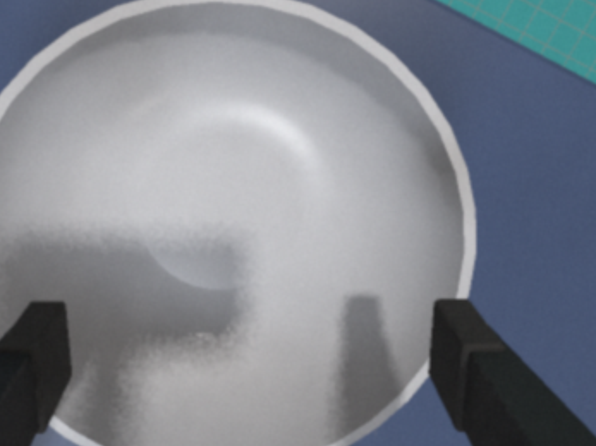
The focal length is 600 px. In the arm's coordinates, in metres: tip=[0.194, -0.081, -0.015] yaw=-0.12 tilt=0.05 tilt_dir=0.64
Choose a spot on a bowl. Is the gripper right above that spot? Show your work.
Bowl: pixel (218, 230)
Going straight down, the gripper lands at: (241, 234)
Gap right in the picture ≈ -0.007 m
Gap up in the picture ≈ 0.002 m
Picture right, in the arm's axes = (cos(yaw), sin(yaw)) = (cos(-0.12), sin(-0.12)) = (0.993, -0.120)
Picture up, in the arm's axes = (-sin(yaw), cos(yaw)) = (0.120, 0.993)
Move = gap right × picture right + gap up × picture up = -0.007 × (0.993, -0.120) + 0.002 × (0.120, 0.993) = (-0.007, 0.003) m
Goal = tip + move = (0.194, -0.081) + (-0.007, 0.003) = (0.187, -0.078) m
Distance to move = √((-0.007)² + 0.003²) = 0.008 m
Lined up (within 0.02 m)? 0.008 < 0.02, so yes
